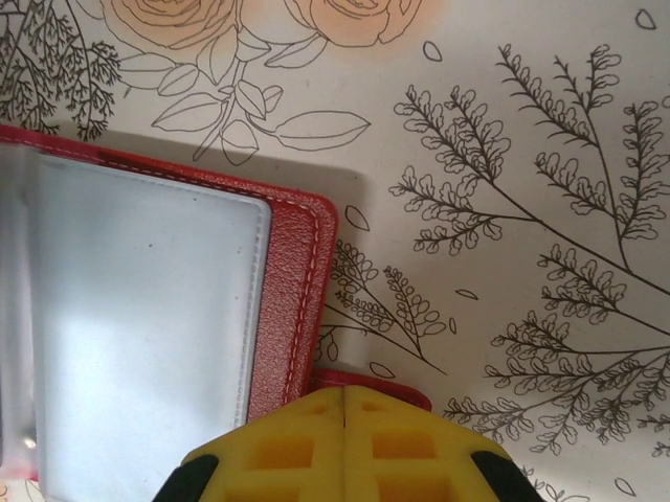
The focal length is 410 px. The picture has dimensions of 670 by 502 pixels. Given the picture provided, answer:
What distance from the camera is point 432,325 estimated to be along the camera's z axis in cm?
9.3

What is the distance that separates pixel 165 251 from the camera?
95mm

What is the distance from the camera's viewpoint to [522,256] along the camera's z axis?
8.6 cm

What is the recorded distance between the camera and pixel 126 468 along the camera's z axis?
0.11 metres

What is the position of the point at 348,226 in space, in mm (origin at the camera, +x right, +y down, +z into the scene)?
(2, -5, 91)

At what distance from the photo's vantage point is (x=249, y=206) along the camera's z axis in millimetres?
88

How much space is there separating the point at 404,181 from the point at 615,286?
0.05 metres

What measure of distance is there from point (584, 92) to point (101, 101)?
4.14 inches

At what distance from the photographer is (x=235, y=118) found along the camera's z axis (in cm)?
9.1

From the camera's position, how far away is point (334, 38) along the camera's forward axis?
83 millimetres

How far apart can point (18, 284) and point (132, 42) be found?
2.76 inches

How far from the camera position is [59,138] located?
9.7cm

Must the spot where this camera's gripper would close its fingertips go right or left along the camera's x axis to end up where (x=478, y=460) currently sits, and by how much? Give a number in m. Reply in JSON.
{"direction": "right", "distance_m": 0.020}

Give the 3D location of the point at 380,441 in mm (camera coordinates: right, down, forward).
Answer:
(7, 33, 70)

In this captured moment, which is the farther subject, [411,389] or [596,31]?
[411,389]

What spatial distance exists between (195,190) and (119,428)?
71 mm

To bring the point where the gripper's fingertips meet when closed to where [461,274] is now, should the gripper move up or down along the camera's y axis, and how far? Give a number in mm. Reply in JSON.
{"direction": "up", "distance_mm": 30}

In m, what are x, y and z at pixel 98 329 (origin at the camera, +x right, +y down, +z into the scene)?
(-0.062, 0.020, 0.104)

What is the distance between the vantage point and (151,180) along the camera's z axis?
0.302 feet

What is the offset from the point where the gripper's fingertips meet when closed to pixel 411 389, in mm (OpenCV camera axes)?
(16, -3, 4)

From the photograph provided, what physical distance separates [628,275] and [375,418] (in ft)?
0.20

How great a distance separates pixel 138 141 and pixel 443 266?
7.6cm

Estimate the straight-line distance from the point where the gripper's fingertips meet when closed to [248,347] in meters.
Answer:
0.03
